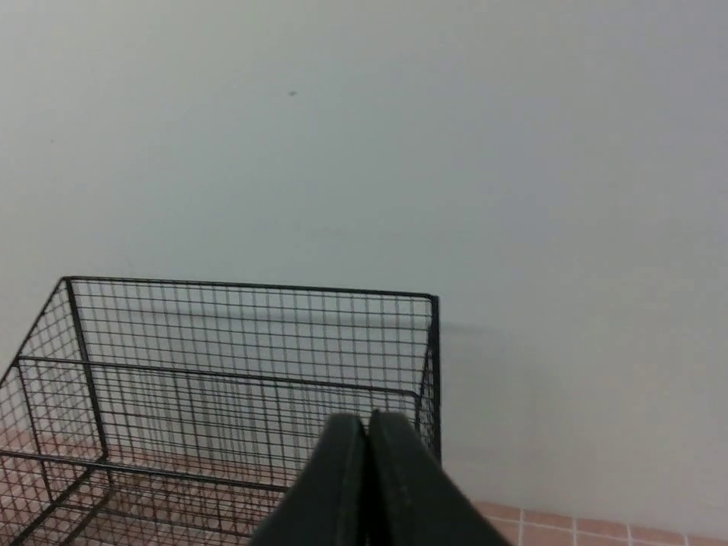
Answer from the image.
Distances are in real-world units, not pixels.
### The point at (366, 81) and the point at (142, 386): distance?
43.3cm

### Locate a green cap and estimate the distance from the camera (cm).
There isn't a green cap in this view.

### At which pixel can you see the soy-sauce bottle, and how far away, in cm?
This photo doesn't show any soy-sauce bottle.

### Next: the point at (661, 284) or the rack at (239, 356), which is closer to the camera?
the point at (661, 284)

